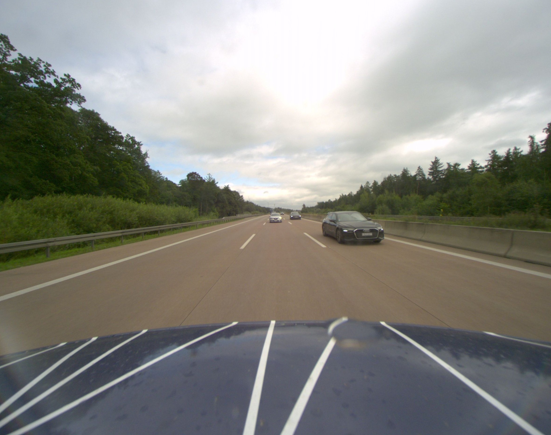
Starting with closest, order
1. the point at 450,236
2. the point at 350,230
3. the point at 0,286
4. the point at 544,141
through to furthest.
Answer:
the point at 0,286
the point at 450,236
the point at 350,230
the point at 544,141

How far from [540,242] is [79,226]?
2243 centimetres

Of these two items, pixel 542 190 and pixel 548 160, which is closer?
pixel 542 190

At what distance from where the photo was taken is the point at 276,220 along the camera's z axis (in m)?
31.0

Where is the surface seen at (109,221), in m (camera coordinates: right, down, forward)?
(-13.09, 0.34, 16.62)

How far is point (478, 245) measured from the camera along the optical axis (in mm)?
7145

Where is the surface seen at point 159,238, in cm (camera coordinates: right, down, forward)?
(-827, 151, 1513)

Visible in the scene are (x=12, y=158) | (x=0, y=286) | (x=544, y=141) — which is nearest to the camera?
(x=0, y=286)

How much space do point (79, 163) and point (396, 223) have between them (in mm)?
40294

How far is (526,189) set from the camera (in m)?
36.5

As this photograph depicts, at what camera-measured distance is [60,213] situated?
1483 cm

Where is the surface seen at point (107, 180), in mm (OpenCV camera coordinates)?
(-32268, -7108, 40561)

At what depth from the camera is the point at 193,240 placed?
44.4 ft

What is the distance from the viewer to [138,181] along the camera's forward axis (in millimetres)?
42715

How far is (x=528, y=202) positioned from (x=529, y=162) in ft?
155

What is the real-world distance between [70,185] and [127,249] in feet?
96.5

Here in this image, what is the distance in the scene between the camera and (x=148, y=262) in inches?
301

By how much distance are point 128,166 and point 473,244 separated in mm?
48033

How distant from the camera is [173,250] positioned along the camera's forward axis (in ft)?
32.1

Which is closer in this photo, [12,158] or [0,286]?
[0,286]

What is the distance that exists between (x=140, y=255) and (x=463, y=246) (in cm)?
1245

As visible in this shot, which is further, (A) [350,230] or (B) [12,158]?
(B) [12,158]

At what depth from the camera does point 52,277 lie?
608 centimetres
